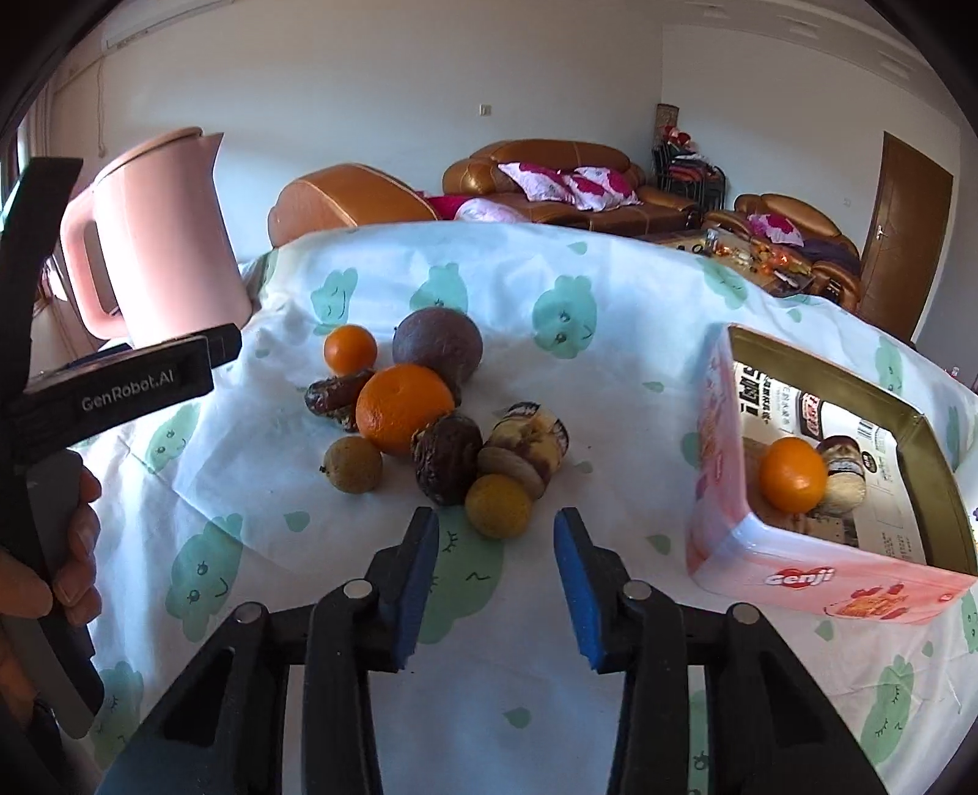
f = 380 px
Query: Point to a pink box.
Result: (795, 566)
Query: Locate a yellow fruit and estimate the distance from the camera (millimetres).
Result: (499, 506), 140 millimetres
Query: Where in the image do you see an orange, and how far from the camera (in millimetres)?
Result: (793, 474), 133 millimetres
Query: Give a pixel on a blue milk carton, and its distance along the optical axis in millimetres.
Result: Not visible.
